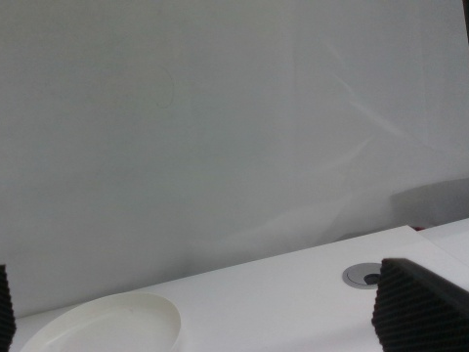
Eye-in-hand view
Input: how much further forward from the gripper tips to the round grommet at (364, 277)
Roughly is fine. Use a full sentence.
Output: Along the gripper's pointing direction, the round grommet at (364, 277) lies ahead of the fingertips by 34 centimetres.
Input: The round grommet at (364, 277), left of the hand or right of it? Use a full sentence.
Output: In this image, the round grommet at (364, 277) sits on the gripper's right.
